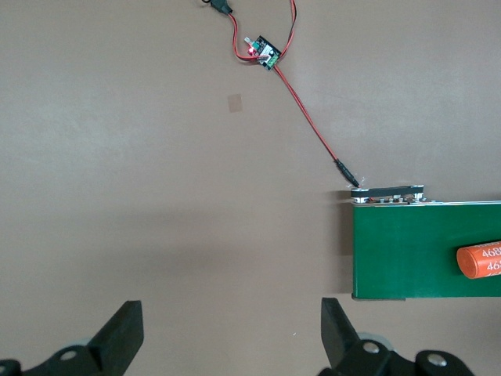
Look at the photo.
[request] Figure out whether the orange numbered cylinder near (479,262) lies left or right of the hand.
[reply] Right for the orange numbered cylinder near (479,262).
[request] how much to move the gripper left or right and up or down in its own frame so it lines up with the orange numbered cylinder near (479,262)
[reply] It's 33.6 cm to the right and 6.3 cm down.
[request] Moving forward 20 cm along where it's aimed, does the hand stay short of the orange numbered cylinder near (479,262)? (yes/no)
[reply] Yes
